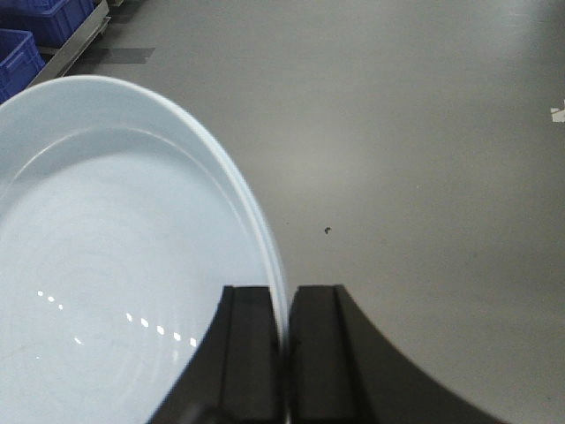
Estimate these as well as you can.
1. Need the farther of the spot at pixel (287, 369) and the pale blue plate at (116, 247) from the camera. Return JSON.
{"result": "pale blue plate at (116, 247)"}
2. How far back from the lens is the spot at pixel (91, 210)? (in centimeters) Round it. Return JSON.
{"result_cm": 16}
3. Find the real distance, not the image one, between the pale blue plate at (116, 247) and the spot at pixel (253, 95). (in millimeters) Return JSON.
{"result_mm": 1976}
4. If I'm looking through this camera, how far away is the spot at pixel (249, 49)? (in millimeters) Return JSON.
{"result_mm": 2379}
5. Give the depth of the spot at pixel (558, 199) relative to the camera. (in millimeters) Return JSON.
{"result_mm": 1355}
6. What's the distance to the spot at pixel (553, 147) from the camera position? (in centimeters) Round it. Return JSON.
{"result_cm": 150}
